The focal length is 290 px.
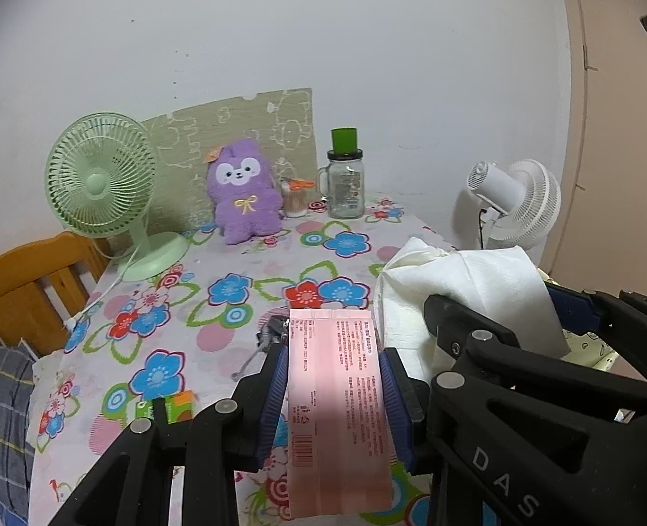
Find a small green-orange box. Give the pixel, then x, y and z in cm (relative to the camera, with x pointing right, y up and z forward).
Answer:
[177, 408], at (-14.6, -14.2, 23.6)

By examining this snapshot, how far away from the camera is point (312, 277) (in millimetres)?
445

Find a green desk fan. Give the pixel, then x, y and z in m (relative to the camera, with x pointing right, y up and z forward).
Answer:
(101, 188), at (-0.347, 0.121, 0.347)

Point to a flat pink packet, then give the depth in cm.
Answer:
(335,411), 10.2 cm

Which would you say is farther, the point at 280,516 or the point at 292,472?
the point at 280,516

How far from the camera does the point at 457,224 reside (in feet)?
2.964

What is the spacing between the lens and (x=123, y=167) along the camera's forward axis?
1.187 ft

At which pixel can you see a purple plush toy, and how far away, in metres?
[243,198], 0.542 metres

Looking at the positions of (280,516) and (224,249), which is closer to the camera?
(280,516)

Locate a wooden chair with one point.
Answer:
(21, 292)

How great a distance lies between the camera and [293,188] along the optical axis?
1.888 ft

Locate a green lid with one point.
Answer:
(344, 140)

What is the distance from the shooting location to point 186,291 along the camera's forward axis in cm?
44.3

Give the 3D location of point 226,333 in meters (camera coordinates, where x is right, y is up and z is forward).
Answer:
(-0.126, -0.090, 0.358)

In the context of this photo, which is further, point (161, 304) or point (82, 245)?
point (82, 245)

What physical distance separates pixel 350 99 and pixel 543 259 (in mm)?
1149

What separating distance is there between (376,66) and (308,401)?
2.404 ft

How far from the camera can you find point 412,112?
2.211 ft

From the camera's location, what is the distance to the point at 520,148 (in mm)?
816

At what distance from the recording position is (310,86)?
22.84 inches

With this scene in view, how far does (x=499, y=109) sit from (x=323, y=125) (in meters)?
0.597

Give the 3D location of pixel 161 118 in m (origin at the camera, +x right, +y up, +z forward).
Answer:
(-0.357, 0.322, 0.514)

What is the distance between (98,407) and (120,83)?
626mm
